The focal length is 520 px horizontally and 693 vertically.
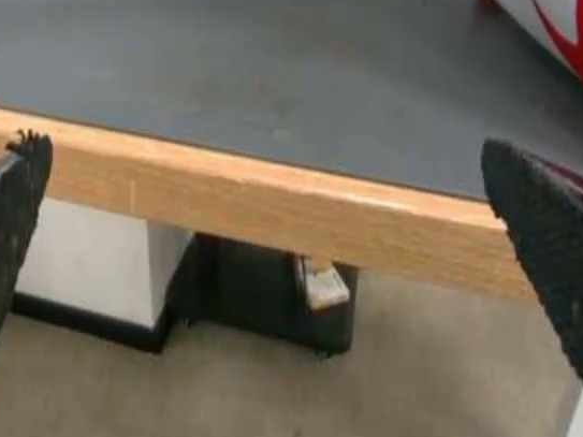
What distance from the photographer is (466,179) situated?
245mm

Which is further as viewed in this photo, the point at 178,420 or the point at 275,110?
the point at 178,420

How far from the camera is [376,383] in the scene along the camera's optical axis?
1.257 m

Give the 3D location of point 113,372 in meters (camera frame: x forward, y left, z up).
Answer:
(1.219, 0.421, -0.273)

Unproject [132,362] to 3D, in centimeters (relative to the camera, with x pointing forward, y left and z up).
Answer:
(124.1, 38.1, -25.9)

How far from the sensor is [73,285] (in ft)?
4.056

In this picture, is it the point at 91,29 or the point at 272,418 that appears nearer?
the point at 91,29

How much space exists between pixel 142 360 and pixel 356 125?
3.559 feet

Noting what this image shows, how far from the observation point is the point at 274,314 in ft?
4.162

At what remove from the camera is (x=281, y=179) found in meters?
0.239

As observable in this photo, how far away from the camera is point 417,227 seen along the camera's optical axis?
0.232 meters

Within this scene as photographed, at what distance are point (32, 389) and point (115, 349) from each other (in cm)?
19.8

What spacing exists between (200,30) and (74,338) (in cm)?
108.0

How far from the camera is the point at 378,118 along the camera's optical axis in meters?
0.280

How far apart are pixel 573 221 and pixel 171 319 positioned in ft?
4.121

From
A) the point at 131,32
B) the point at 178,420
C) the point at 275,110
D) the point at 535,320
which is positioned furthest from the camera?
the point at 535,320

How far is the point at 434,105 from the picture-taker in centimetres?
29.6

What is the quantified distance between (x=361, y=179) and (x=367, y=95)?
0.237ft

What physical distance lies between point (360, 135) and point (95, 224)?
3.291 feet

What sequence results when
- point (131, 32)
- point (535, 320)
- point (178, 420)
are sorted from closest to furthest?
point (131, 32), point (178, 420), point (535, 320)

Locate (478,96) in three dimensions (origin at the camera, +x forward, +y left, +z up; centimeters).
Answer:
(30.6, -10.6, 5.3)

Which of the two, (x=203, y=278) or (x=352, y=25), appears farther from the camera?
(x=203, y=278)

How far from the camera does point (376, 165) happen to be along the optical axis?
0.248m
